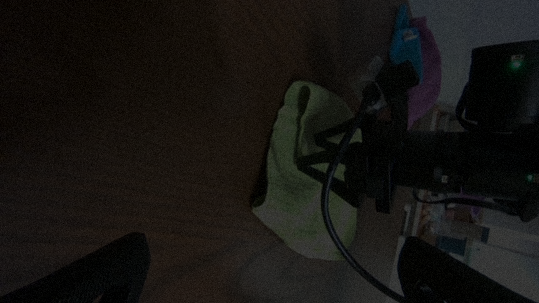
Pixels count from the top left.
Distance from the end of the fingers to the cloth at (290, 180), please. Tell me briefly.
approx 21.3 centimetres
